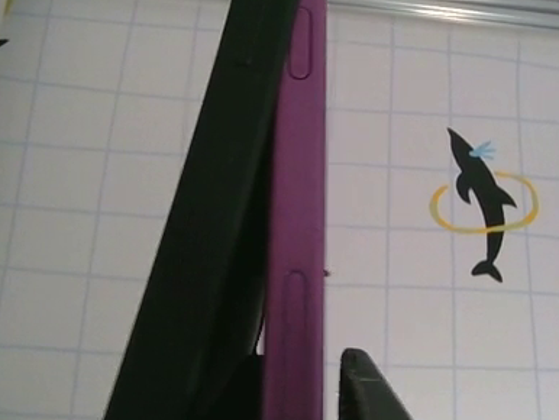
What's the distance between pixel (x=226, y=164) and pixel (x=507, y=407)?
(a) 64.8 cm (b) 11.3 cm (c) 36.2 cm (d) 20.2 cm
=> (a)
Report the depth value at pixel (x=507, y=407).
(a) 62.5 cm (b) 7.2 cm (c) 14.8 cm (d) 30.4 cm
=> (a)
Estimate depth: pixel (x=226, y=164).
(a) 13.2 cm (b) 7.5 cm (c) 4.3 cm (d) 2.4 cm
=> (b)
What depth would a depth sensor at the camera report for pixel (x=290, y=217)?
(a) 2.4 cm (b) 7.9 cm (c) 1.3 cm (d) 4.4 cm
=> (b)
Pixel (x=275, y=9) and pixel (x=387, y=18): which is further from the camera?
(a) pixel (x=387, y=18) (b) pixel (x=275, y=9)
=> (a)
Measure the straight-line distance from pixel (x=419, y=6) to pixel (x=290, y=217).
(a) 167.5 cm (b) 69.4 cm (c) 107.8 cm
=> (b)
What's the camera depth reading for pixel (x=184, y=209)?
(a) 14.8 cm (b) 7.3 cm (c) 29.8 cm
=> (b)
